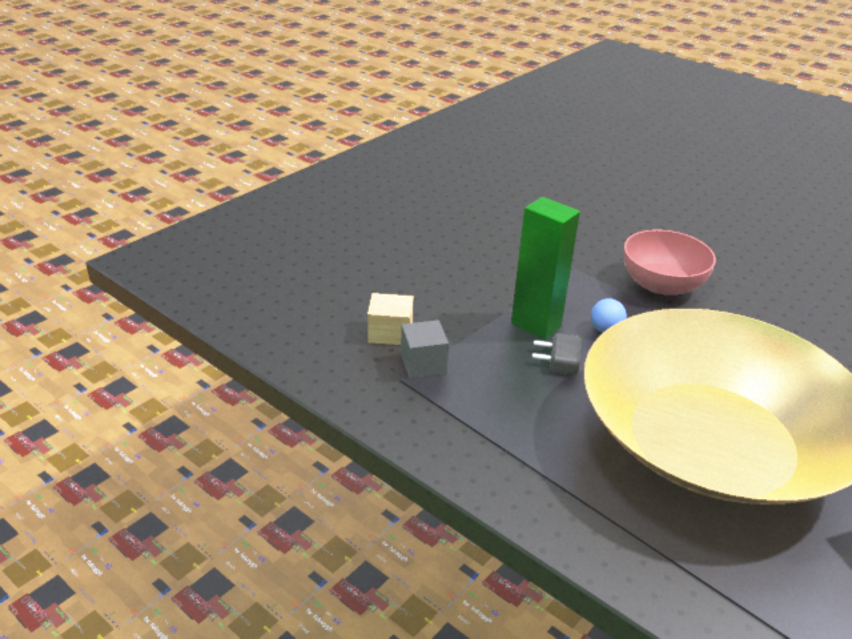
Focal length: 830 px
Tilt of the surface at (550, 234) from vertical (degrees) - 0 degrees
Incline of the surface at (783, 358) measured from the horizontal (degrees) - 49 degrees
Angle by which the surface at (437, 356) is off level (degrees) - 90 degrees
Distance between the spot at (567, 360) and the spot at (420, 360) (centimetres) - 12.7 centimetres
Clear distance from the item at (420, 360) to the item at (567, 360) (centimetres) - 7.6 centimetres
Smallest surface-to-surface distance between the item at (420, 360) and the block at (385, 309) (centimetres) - 1.4 centimetres
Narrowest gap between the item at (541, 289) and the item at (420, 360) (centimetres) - 8.2 centimetres
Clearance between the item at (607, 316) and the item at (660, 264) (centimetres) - 5.0 centimetres
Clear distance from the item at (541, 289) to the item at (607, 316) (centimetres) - 2.5 centimetres
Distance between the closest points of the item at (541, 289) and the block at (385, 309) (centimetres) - 9.2 centimetres
